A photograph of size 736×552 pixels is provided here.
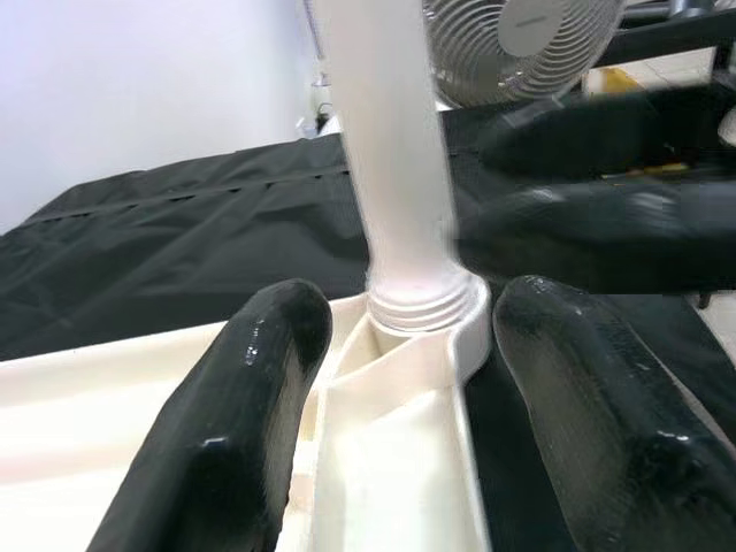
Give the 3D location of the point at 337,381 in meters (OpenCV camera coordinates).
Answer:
(-0.014, 0.044, 0.192)

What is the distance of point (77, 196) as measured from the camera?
544 millimetres

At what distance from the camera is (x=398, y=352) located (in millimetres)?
195

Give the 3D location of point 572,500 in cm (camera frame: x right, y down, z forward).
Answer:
(3.1, 3.5, 7.1)

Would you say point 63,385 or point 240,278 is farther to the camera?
point 240,278

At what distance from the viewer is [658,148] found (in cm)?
16.0

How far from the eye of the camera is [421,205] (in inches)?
7.37

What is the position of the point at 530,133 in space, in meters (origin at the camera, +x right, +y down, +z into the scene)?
(0.058, -0.051, 0.168)

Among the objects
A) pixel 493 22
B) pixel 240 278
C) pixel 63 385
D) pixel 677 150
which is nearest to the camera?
pixel 677 150

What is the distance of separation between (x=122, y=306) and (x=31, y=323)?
0.220ft

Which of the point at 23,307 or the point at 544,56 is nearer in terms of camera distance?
the point at 23,307

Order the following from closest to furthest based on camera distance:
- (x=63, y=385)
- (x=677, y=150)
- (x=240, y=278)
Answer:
1. (x=677, y=150)
2. (x=63, y=385)
3. (x=240, y=278)

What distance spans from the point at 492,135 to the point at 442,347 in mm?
87

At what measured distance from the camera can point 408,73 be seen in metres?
0.164

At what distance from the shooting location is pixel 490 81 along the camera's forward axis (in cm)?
51.4

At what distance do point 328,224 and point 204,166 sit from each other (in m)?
0.258

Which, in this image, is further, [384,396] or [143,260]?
[143,260]

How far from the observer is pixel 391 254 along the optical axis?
0.199 metres

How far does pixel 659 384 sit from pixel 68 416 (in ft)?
0.857

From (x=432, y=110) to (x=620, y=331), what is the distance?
0.129 m

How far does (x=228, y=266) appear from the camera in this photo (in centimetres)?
33.8

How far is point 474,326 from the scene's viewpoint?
0.200 m

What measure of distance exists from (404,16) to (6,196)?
54.3 cm
